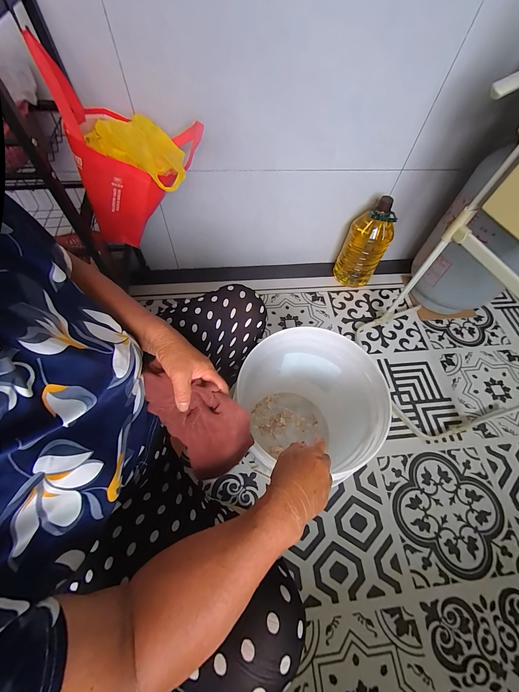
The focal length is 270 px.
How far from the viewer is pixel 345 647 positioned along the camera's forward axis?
606mm

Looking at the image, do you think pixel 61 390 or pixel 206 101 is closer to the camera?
pixel 61 390

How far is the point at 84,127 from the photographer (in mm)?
616

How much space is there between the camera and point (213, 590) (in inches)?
9.80

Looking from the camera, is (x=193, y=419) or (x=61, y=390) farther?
(x=193, y=419)

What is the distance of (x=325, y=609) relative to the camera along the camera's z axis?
63.6cm

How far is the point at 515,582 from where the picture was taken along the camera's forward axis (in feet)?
2.207

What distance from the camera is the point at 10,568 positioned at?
0.666ft

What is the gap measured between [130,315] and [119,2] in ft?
2.582

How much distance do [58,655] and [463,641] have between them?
2.881 ft

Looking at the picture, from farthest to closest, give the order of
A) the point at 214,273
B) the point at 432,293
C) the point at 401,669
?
the point at 214,273, the point at 432,293, the point at 401,669

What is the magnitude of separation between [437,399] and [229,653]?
0.911m

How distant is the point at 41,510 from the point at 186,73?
0.994 meters

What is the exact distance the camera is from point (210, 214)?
97.9 cm

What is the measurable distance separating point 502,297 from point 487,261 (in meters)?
0.679

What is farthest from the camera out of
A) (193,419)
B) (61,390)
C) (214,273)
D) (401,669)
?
(214,273)

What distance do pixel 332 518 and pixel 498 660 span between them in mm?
434

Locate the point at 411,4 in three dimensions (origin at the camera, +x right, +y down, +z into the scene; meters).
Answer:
(0.295, -0.662, 0.522)

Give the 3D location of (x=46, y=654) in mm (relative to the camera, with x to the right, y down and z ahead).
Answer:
(-144, 208, 181)

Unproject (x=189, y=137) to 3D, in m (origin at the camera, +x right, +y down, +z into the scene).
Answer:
(-0.164, -0.487, 0.630)

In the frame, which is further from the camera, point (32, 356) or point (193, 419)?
point (193, 419)

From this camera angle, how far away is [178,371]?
14.79 inches

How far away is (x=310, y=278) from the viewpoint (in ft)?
3.793
